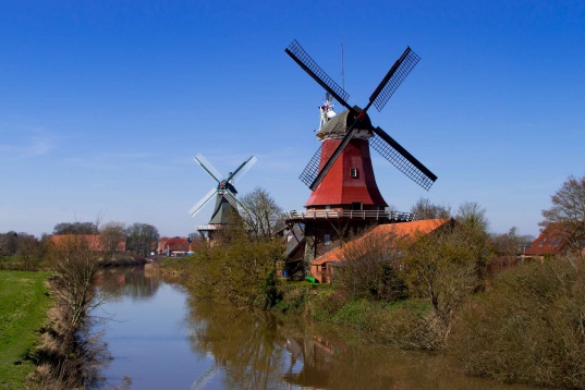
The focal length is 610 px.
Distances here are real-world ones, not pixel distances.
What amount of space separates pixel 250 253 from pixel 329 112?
10.1 meters

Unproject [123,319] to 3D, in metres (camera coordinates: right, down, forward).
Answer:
(-7.42, 5.50, 26.85)

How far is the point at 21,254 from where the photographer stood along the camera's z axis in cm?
4869

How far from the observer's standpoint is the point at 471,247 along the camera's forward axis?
21431mm

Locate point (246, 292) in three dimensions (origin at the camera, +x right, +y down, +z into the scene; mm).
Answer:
(-2227, 4764, 29718)

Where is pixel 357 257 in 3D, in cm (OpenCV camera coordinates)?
(260, 250, 2422)

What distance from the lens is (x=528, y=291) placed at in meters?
14.3

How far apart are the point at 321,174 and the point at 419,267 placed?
532 inches

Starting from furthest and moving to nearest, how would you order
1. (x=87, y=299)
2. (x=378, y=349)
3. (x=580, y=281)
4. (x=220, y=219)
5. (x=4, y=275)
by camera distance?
1. (x=220, y=219)
2. (x=4, y=275)
3. (x=87, y=299)
4. (x=378, y=349)
5. (x=580, y=281)

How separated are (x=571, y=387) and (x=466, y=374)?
2.54m

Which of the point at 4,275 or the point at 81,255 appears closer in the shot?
the point at 81,255

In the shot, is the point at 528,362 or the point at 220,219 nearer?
the point at 528,362

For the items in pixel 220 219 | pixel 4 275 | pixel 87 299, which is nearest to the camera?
pixel 87 299

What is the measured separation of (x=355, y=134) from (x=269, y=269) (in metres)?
8.70

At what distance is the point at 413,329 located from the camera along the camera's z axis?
1773cm

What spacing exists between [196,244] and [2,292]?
14348mm

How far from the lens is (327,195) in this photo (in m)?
32.5

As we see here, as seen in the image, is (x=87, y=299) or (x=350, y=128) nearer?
(x=87, y=299)

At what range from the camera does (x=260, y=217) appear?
41108mm

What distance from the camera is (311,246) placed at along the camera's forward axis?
3433 cm

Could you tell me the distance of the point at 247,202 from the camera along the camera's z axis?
1654 inches

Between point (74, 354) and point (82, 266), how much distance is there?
3.87m

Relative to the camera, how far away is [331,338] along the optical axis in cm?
2142
